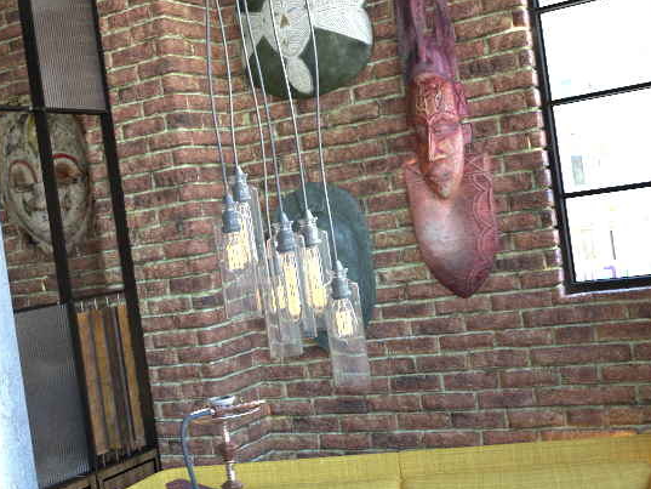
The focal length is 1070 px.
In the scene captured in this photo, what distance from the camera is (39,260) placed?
4570 mm

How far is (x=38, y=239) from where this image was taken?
451cm

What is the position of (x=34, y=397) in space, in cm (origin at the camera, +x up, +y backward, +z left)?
(-50, -336, 93)

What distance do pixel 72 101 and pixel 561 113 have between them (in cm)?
166

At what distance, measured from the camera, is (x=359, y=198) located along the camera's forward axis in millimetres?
3946

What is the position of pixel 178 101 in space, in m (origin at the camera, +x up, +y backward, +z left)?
(0.51, -3.81, 0.52)

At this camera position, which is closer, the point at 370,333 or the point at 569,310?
the point at 569,310

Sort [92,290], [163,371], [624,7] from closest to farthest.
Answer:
[624,7]
[163,371]
[92,290]

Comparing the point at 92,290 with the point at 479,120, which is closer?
the point at 479,120

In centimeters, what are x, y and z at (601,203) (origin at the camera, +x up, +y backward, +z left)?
(13, -374, -88)

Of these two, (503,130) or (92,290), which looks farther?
(92,290)

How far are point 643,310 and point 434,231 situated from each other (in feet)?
2.26

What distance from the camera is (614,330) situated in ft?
11.9

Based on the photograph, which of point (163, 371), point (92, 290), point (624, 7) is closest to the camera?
point (624, 7)

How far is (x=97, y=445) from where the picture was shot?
3.64 metres

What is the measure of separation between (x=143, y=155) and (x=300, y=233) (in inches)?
63.7

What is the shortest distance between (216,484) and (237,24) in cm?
171

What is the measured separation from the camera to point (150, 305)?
3905 millimetres

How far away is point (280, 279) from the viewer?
225cm

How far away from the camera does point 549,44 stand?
3.77 meters

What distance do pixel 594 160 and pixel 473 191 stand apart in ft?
1.30

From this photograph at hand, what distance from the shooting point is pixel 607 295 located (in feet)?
11.9

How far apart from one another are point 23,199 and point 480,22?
6.60 ft
